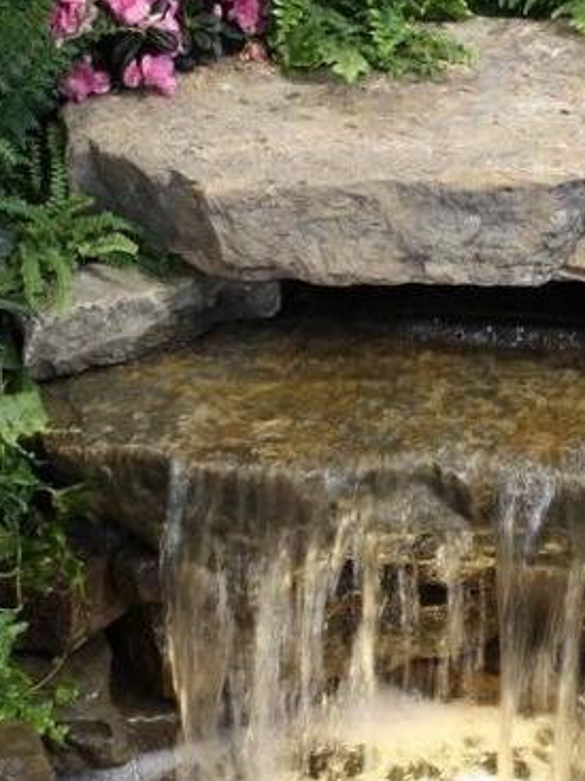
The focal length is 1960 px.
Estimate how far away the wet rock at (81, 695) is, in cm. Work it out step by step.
Edges: (83, 644), (113, 768)
Actual span ≈ 26.4 cm
Span in the image = √((113 − 83)² + (768 − 644)²) = 128 px
Distance = focal length × actual span / span in the image = 1960 × 26.4 / 128 = 404.2 cm
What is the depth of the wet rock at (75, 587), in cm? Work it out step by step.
Edges: (114, 540), (42, 656)
Actual span ≈ 27.6 cm
Span in the image = √((114 − 42)² + (656 − 540)²) = 137 px
Distance = focal length × actual span / span in the image = 1960 × 27.6 / 137 = 394.9 cm
